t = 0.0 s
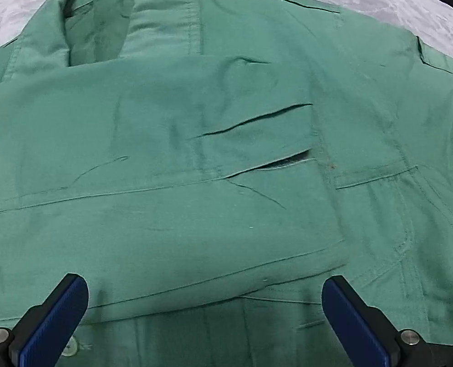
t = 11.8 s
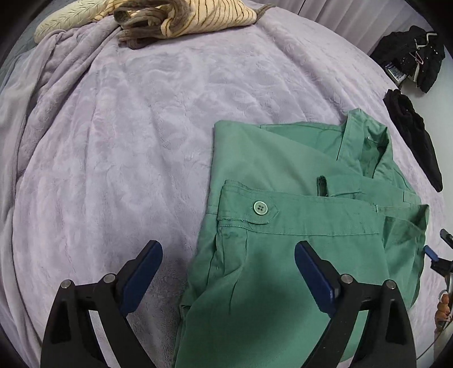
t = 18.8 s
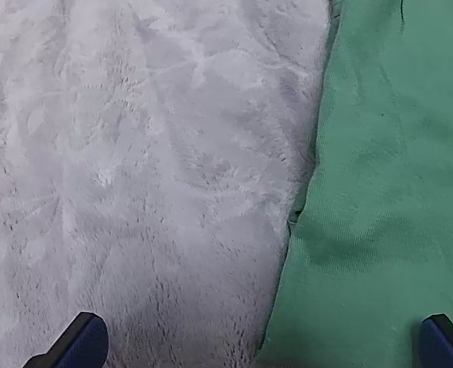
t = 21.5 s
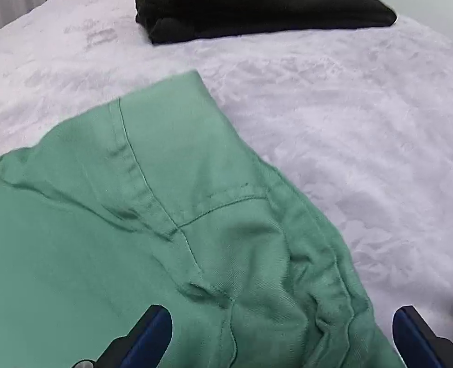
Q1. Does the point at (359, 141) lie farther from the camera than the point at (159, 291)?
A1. yes

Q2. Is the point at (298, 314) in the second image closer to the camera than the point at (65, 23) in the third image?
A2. yes

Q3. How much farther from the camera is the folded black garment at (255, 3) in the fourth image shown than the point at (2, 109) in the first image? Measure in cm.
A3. 22.2 centimetres

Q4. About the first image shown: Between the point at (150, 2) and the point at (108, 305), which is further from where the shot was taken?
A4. the point at (150, 2)

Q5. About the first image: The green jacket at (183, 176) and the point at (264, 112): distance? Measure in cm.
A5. 6.2 centimetres

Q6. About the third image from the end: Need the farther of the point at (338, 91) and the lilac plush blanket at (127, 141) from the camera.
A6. the point at (338, 91)

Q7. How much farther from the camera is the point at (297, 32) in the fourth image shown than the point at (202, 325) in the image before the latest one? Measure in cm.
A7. 28.3 centimetres

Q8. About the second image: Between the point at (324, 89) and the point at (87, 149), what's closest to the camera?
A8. the point at (87, 149)

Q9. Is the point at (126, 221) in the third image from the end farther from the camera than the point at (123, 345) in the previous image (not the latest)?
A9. yes

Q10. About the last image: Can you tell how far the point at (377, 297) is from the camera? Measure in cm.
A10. 17.8 centimetres

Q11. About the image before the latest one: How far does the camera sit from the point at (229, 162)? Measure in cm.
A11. 14.6 centimetres

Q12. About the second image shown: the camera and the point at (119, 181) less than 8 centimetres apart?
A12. no

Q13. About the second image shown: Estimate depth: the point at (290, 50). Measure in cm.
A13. 30.3 centimetres

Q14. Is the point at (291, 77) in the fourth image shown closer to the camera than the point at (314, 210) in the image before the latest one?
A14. no

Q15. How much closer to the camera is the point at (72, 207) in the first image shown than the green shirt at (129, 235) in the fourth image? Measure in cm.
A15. 5.3 centimetres

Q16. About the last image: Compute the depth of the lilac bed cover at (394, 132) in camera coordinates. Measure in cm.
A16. 26.6 centimetres

